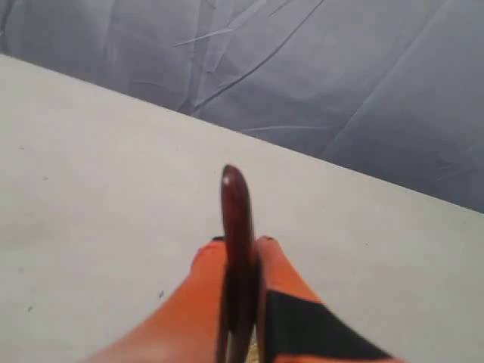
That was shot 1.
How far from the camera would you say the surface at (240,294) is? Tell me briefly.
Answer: About 10 centimetres from the camera.
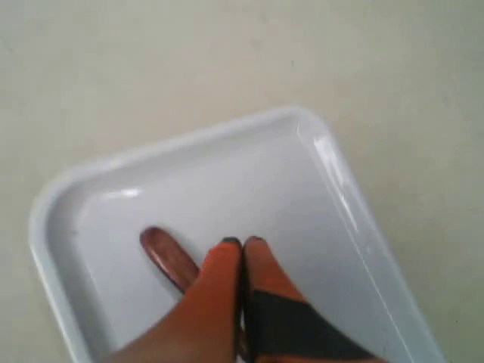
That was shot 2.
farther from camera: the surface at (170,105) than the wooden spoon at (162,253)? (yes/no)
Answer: Yes
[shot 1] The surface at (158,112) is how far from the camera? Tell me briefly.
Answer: It's roughly 42 centimetres from the lens.
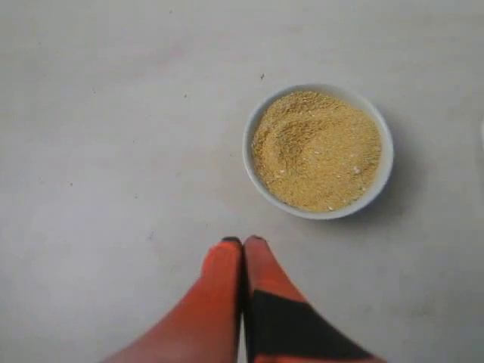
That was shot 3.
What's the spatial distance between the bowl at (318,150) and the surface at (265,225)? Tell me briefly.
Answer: That's roughly 9 centimetres.
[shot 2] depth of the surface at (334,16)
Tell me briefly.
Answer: 31 centimetres or so.
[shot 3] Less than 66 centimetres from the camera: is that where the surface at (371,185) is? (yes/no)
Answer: Yes
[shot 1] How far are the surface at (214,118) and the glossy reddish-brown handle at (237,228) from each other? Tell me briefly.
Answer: The distance is about 52 centimetres.
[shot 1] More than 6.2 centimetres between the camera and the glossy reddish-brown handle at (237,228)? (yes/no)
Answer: Yes
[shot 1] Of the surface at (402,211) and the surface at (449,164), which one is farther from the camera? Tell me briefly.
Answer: Farther: the surface at (449,164)
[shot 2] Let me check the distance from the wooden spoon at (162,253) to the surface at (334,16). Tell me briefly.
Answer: roughly 24 centimetres
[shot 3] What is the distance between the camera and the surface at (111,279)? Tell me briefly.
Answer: It's about 34 centimetres away.
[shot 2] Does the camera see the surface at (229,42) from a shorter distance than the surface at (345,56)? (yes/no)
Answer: Yes
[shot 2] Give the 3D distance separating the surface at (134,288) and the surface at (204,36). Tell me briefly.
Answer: I get 16 centimetres.
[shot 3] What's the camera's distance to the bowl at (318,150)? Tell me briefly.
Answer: Approximately 34 centimetres.
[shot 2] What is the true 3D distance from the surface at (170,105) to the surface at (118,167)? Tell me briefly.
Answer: Looks like 5 centimetres.
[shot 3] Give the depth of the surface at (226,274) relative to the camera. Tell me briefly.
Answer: 9 centimetres from the camera.
